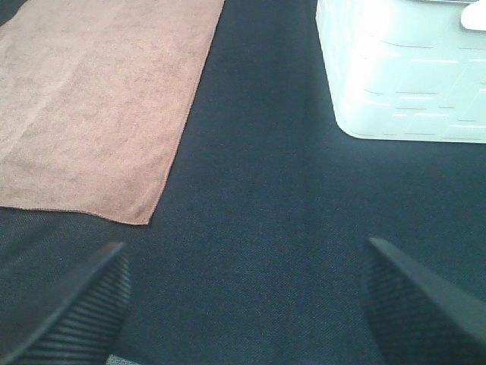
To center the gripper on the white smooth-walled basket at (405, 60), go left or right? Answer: Right.
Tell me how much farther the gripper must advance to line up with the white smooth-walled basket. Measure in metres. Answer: 0.286 metres.
